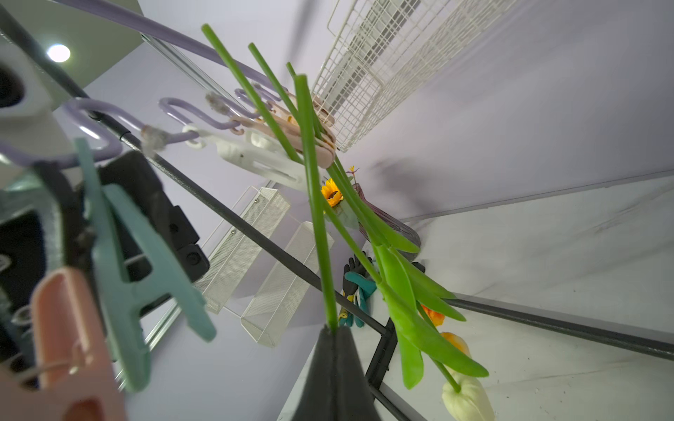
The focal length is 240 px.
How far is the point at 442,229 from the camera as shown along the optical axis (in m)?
0.56

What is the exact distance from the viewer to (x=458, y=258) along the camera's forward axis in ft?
1.55

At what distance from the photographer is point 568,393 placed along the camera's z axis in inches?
9.84

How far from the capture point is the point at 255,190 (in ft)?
2.56

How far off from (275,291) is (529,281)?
2.015 feet

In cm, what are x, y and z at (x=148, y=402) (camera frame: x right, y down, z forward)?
(-47.1, 47.0, 60.1)

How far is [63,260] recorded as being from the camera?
6.2 centimetres

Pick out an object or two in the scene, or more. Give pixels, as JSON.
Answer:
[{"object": "mint plastic clothespin clip", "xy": [120, 254]}]

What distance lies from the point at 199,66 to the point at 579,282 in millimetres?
975

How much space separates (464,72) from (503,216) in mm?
259

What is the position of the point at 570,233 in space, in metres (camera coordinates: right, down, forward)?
(0.340, 0.038, 0.337)

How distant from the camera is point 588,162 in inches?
13.69

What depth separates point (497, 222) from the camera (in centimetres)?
44.7

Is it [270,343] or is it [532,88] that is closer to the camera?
[532,88]

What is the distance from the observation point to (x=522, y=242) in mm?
386

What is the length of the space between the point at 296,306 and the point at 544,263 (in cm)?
53.9

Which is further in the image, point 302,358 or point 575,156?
point 302,358

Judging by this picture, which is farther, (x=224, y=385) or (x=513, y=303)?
(x=224, y=385)
